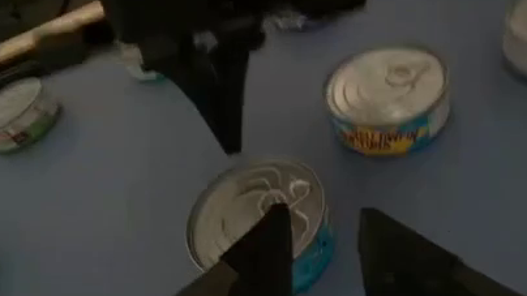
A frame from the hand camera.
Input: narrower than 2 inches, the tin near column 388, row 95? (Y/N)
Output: N
